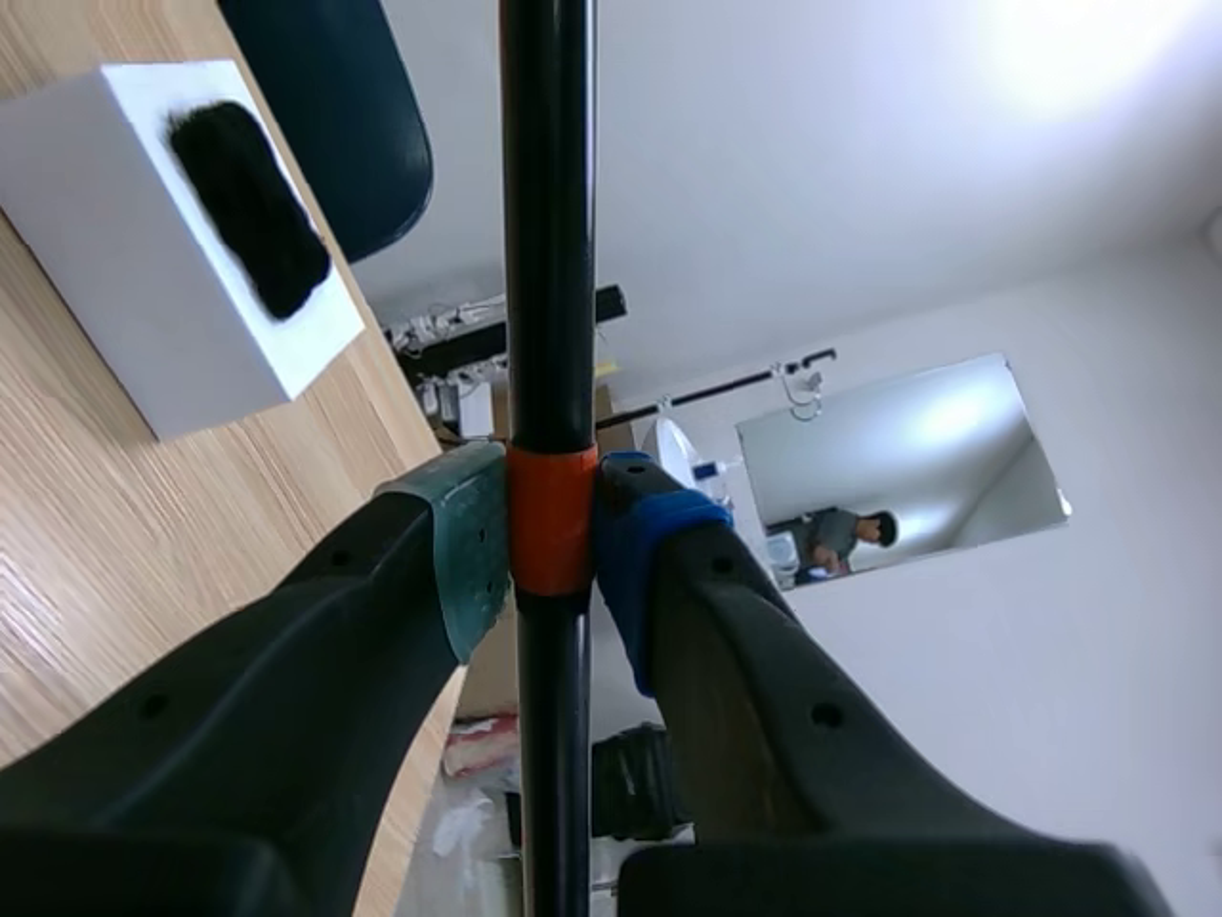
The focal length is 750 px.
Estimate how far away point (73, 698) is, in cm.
30.2
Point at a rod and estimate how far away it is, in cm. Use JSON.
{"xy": [548, 228], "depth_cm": 9.2}
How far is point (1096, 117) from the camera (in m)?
1.85
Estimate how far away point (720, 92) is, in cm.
158.8
